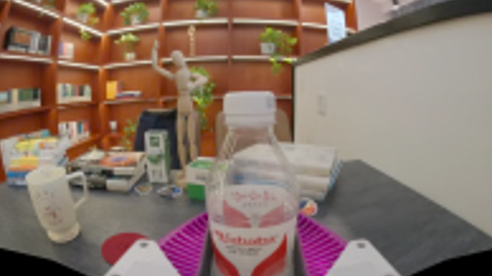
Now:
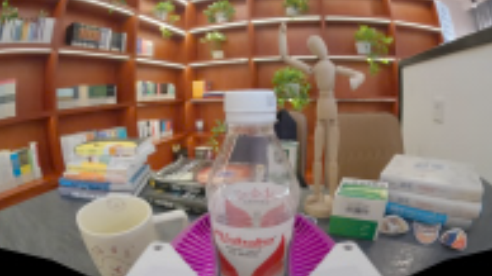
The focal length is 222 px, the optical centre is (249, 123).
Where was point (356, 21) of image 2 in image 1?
[263, 23]
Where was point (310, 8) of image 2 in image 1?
[220, 11]
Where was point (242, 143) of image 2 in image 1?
moved
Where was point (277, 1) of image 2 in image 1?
[189, 3]
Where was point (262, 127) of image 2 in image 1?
moved
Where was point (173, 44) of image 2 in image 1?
[91, 46]
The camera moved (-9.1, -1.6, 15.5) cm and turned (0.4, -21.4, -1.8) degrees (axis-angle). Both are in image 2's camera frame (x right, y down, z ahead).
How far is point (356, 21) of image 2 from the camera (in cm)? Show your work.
Same point in image 1: (263, 23)
Lens distortion: too large to triangulate
Estimated depth ≈ 197.7 cm
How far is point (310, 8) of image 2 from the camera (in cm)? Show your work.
Same point in image 1: (220, 11)
Lens distortion: too large to triangulate
Estimated depth ≈ 217.4 cm
